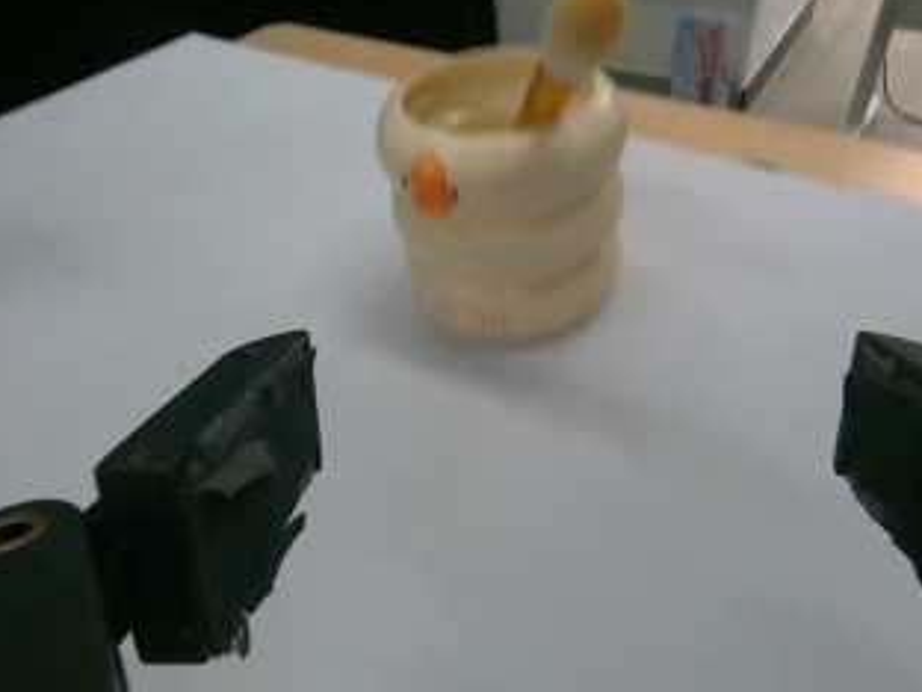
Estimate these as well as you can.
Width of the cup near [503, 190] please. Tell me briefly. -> The span of the cup near [503, 190] from edge to edge is 9.2 centimeters.
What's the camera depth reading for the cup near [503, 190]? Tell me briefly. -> The depth of the cup near [503, 190] is 23.0 centimeters.
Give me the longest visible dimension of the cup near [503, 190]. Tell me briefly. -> The physical length of the cup near [503, 190] comes to roughly 12.9 centimeters.
